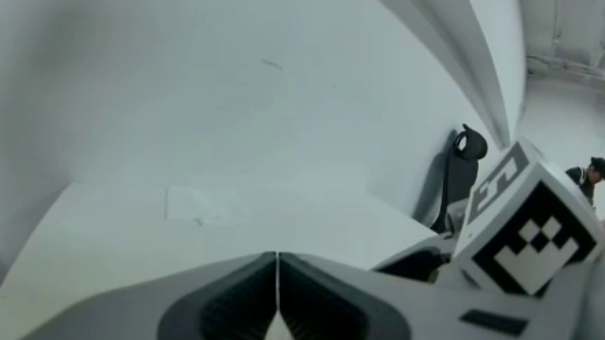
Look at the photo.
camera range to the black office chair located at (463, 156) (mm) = 853
